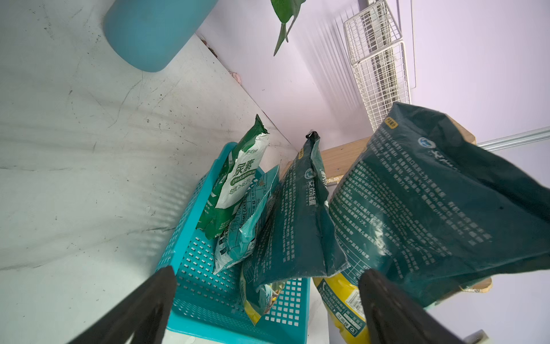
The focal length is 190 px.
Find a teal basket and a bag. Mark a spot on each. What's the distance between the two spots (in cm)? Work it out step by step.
Teal basket: at (218, 325), depth: about 25.7 cm
Bag: at (235, 176), depth: about 28.2 cm
Gap in the image plane: about 18.6 cm
Depth gap = 28.2 - 25.7 = 2.5 cm
Distance = sqrt(gap in the image plane^2 + depth gap^2) = sqrt(18.6^2 + 2.5^2) = 18.8 cm
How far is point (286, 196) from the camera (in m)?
0.283
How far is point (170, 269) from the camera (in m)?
0.091
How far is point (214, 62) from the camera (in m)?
0.514
